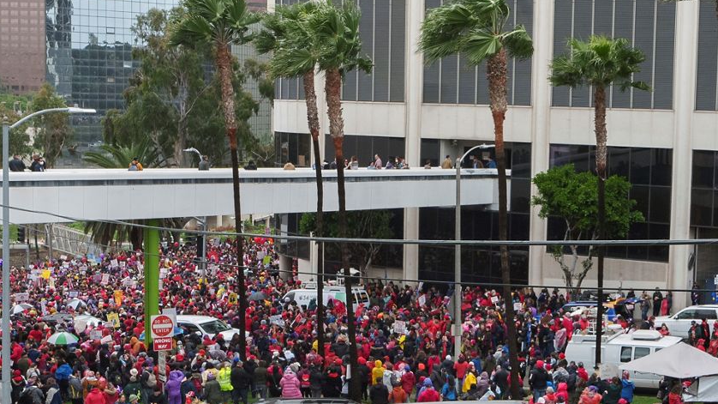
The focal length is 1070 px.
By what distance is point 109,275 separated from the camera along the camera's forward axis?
51631 millimetres

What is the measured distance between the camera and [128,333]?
35541mm

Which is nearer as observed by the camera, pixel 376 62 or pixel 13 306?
pixel 13 306

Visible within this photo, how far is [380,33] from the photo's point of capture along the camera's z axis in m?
53.2

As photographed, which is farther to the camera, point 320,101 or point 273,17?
point 320,101

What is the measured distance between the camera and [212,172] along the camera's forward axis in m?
37.3

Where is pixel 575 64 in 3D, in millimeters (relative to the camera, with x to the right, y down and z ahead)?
(6316, -4003, 31162)

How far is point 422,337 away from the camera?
33.3 meters

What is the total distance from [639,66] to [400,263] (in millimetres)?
15751

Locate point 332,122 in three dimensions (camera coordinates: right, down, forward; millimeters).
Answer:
(-734, -2239, 30034)

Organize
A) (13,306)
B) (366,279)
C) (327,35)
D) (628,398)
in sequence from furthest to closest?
(366,279) > (13,306) > (327,35) > (628,398)

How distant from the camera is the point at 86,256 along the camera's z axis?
61.0 metres

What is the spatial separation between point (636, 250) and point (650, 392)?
18585 millimetres

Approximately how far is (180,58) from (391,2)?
23.1 metres

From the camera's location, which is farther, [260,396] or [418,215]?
[418,215]

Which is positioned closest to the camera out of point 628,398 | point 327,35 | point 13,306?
point 628,398

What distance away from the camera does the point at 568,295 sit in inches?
1759

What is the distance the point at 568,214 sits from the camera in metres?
43.9

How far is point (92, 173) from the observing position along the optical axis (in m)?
34.0

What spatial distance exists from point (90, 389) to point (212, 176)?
11453mm

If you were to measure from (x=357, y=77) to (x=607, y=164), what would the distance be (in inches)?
544

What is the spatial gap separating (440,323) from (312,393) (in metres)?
9.33

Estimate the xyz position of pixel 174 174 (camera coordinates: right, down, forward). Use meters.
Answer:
(-6.24, -0.93, 36.19)
